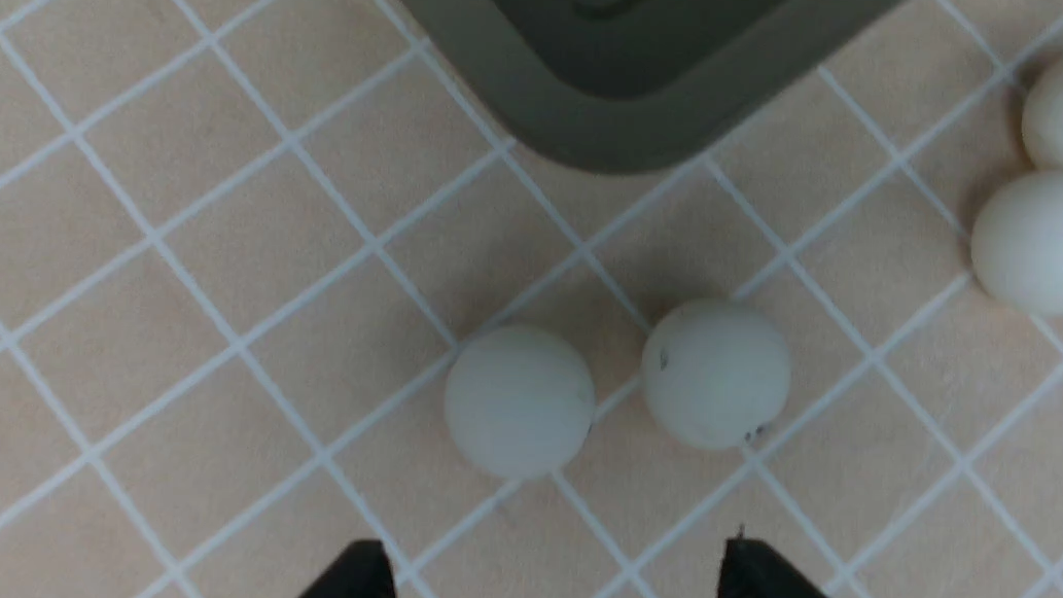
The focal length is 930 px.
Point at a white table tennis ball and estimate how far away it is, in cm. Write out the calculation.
Location: (715, 364)
Opposite edges: (661, 425), (766, 321)
Size in pixels = √((766 - 661)² + (425 - 321)²) = 148 px
Actual size ≈ 3.9 cm
Depth = focal length · actual size / size in pixels = 930 · 3.9 / 148 = 24.5 cm
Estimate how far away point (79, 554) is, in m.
0.250
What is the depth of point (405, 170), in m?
0.279
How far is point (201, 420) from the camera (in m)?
0.260
